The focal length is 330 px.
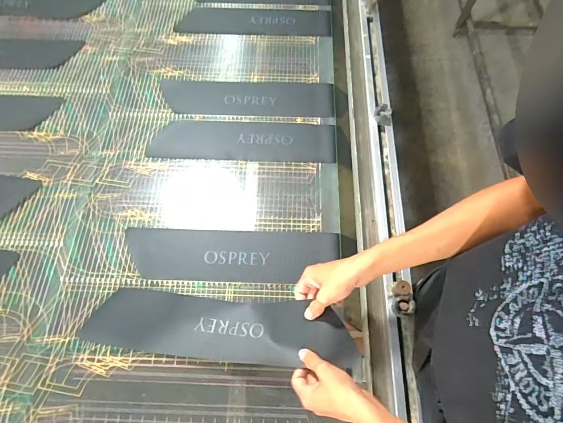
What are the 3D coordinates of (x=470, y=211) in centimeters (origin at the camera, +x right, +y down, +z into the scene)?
(24.1, 0.0, 42.4)

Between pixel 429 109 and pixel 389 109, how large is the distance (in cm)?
130.7

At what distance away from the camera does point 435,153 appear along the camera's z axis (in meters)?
1.739

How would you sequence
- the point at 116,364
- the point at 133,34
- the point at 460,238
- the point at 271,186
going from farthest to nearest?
the point at 133,34
the point at 271,186
the point at 116,364
the point at 460,238

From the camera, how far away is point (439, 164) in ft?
5.812

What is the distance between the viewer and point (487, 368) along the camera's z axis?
0.360 metres

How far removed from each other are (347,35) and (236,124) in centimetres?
42.4

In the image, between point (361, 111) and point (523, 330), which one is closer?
point (523, 330)

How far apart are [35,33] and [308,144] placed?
2.703 ft

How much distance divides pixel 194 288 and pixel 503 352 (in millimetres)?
492

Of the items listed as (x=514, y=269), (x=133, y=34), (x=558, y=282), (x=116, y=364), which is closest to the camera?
(x=558, y=282)

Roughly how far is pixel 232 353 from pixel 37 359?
1.145 feet

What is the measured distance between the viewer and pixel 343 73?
0.838 m

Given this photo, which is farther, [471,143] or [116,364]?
[471,143]

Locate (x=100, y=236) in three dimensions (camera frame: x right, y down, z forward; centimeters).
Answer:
(-36.7, 5.0, 67.7)

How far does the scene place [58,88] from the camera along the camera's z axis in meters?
0.826

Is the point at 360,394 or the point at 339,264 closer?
the point at 360,394

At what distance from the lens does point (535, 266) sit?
30.0cm

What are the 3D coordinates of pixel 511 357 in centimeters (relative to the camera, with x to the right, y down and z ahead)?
(20.7, 13.2, 30.0)

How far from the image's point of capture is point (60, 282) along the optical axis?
640mm

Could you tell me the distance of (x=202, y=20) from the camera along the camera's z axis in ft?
2.982

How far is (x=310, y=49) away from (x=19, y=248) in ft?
2.640

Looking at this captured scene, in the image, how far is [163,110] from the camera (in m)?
0.795
